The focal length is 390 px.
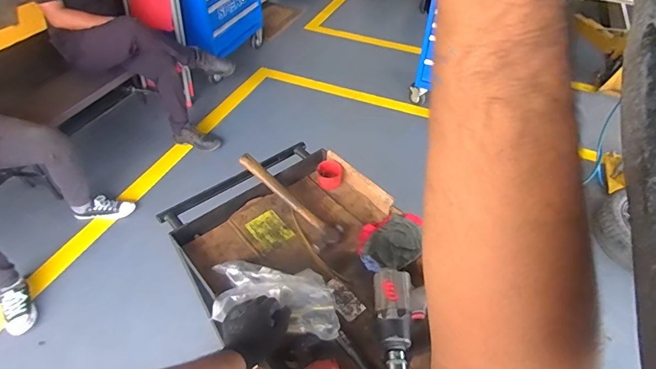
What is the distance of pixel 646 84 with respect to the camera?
0.219 metres

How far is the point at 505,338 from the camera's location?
0.183 m

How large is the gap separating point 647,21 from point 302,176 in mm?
888

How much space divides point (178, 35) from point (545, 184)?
2.809 meters

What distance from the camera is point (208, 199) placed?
1058 mm

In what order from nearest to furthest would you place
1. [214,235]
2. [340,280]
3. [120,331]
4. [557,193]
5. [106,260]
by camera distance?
1. [557,193]
2. [340,280]
3. [214,235]
4. [120,331]
5. [106,260]

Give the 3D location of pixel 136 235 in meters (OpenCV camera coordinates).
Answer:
(-1.012, 0.270, 2.102)

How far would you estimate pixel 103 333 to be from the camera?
178.2 centimetres

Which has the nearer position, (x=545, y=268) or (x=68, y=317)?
(x=545, y=268)

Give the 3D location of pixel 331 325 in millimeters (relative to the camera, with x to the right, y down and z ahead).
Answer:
(8, 279, 759)

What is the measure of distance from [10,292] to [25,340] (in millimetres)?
242

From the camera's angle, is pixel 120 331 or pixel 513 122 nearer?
pixel 513 122

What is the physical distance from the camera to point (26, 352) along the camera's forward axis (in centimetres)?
171.6

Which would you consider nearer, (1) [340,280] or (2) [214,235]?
(1) [340,280]

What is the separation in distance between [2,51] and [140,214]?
114.2 cm

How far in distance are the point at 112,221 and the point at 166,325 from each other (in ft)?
2.201

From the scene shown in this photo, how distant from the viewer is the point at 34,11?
1946 millimetres

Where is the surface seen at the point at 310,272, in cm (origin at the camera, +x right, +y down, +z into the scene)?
(-3.6, 19.2, 84.0)

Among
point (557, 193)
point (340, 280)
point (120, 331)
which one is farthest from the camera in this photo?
point (120, 331)

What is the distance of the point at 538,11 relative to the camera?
139mm

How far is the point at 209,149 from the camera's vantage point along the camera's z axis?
2.441m

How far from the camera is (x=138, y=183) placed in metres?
2.350

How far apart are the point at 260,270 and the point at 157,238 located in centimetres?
146.7
